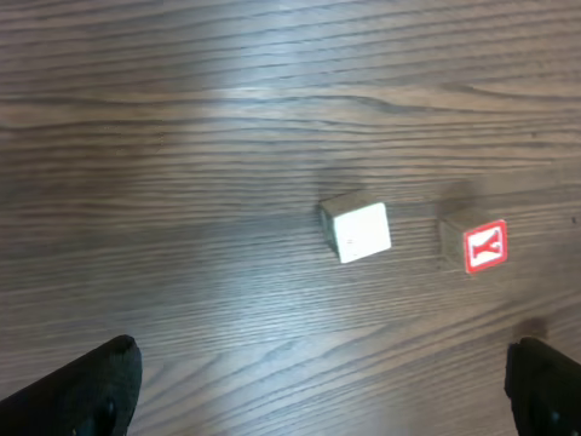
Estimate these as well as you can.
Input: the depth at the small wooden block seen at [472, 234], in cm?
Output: approx. 24.0 cm
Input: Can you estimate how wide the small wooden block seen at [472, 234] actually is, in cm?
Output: approx. 4.1 cm
